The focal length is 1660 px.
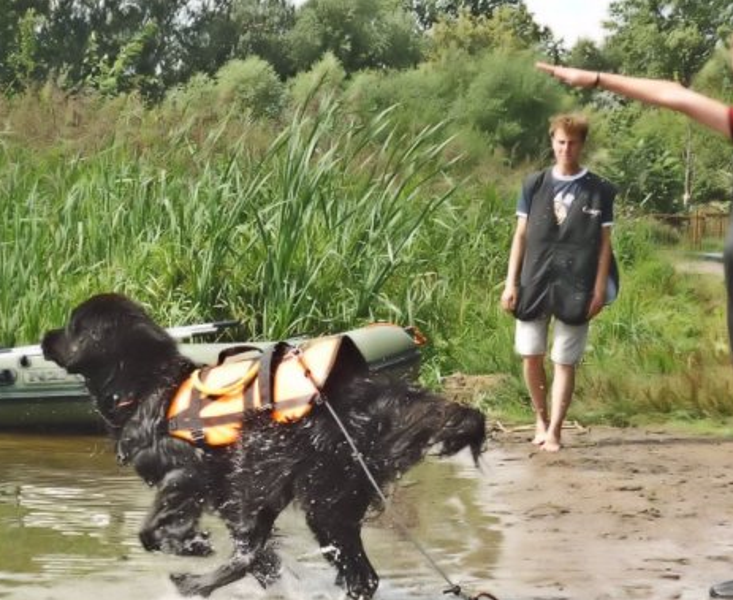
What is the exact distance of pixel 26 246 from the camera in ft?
38.2

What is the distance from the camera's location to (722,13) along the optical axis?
1186 inches

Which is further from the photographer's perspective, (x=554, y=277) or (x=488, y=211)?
(x=488, y=211)

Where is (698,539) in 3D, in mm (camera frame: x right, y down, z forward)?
(1472, 1058, 7329)

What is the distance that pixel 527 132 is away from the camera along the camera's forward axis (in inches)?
911

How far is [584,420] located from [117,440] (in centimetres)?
482

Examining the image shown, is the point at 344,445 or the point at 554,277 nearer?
the point at 344,445

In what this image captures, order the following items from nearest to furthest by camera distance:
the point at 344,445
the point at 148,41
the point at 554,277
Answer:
1. the point at 344,445
2. the point at 554,277
3. the point at 148,41

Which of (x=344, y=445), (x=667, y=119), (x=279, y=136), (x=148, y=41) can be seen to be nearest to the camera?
(x=344, y=445)

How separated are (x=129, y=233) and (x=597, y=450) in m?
4.05

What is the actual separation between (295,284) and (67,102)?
3.61 m

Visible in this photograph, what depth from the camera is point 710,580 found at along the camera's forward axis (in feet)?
21.4

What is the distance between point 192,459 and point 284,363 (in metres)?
0.53

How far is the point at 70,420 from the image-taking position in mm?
10294

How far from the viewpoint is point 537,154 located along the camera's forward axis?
21729 millimetres

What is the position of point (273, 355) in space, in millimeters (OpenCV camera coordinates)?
(-333, 198, 5920)

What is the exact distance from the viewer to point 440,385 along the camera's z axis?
1153 cm

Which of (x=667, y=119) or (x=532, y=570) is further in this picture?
(x=667, y=119)

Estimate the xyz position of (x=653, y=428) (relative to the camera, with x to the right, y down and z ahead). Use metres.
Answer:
(1.79, 0.80, 10.37)

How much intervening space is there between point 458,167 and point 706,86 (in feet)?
32.4

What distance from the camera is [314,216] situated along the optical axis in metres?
12.0

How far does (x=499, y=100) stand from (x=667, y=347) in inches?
431

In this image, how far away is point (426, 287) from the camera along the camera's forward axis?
12606 millimetres
